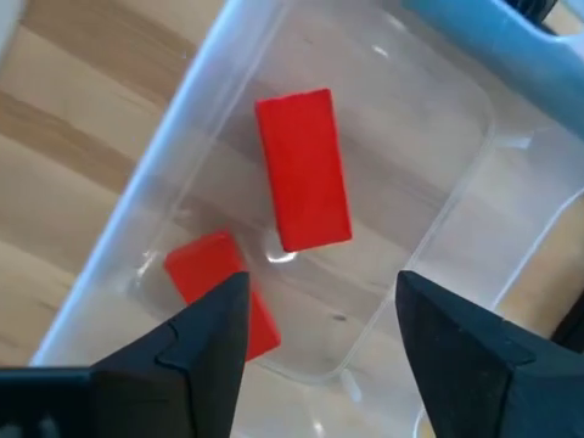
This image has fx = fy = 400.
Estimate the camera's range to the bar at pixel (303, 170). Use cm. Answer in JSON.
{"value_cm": 15}
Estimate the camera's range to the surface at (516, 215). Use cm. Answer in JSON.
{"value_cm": 21}
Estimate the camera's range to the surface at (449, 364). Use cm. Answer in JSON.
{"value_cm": 8}
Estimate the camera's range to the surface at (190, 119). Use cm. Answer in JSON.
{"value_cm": 18}
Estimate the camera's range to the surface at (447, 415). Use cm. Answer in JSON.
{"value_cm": 8}
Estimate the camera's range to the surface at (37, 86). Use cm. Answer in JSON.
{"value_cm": 17}
